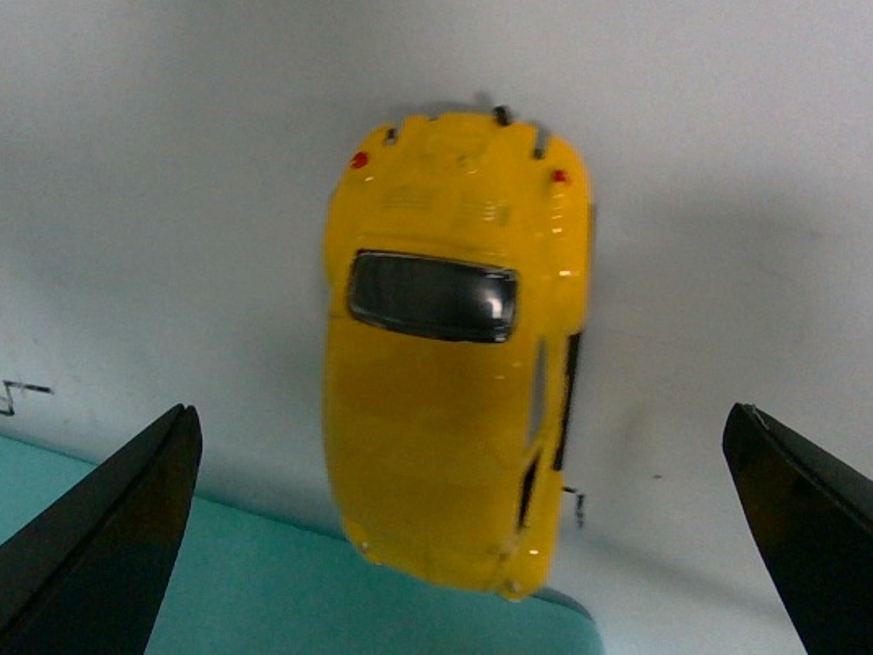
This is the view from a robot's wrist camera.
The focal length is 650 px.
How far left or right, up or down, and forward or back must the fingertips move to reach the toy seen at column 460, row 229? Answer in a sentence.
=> In the tool frame, the toy seen at column 460, row 229 is offset from the fingertips by 0.0 in right, 1.1 in up and 0.3 in forward.
